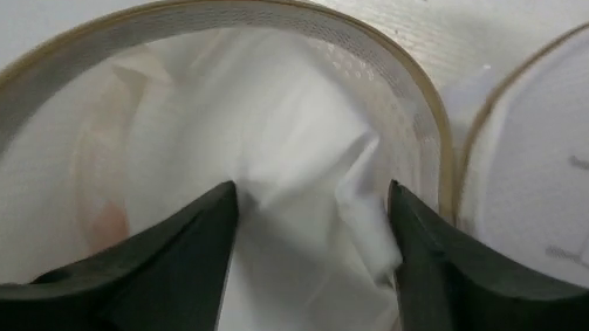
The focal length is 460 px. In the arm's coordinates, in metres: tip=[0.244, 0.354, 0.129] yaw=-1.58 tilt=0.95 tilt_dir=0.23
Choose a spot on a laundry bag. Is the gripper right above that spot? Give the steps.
Laundry bag: pixel (302, 107)
Where the gripper would land: (310, 196)
Gap right in the image ≈ 0.000 m
Gap up in the image ≈ 0.029 m
Image right, in the arm's axes = (cos(yaw), sin(yaw)) = (cos(-1.58), sin(-1.58)) = (-0.009, -1.000)
Image up, in the arm's axes = (-sin(yaw), cos(yaw)) = (1.000, -0.009)
Move = gap right * image right + gap up * image up = 0.000 * (-0.009, -1.000) + 0.029 * (1.000, -0.009) = (0.029, 0.000) m
New position = tip + move = (0.244, 0.354) + (0.029, 0.000) = (0.273, 0.354) m
Distance to move = sqrt(0.029^2 + 0.000^2) = 0.029 m
Lined up (within 0.02 m)? 0.029 >= 0.02, so no
